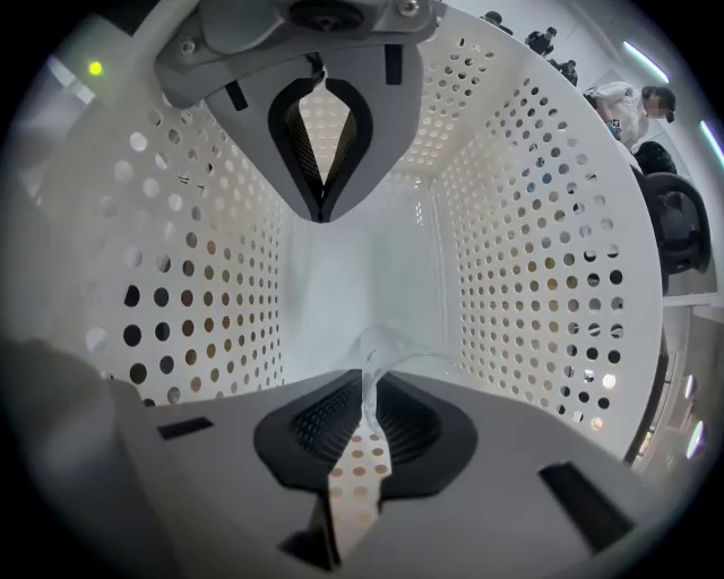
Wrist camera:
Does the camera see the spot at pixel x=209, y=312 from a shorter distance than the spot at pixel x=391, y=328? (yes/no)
Yes
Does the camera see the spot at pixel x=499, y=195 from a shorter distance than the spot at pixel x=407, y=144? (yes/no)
No
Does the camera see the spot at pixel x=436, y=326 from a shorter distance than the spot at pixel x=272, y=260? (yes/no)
No
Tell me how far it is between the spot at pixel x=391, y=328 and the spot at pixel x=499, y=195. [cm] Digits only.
20.8
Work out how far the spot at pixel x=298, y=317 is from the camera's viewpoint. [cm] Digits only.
21.4
